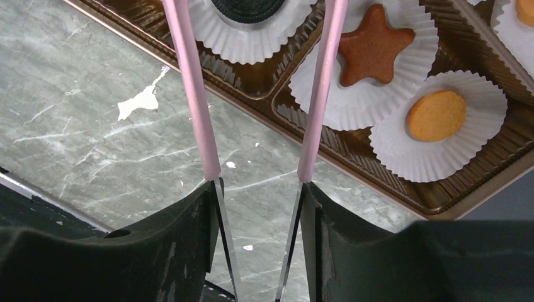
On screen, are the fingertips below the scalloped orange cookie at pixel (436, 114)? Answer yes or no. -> Yes
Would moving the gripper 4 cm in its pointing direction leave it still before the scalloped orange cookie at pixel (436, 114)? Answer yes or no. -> Yes
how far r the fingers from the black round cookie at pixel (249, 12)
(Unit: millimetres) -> 97 mm
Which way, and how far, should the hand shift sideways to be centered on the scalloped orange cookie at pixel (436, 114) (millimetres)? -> Right: 127 mm
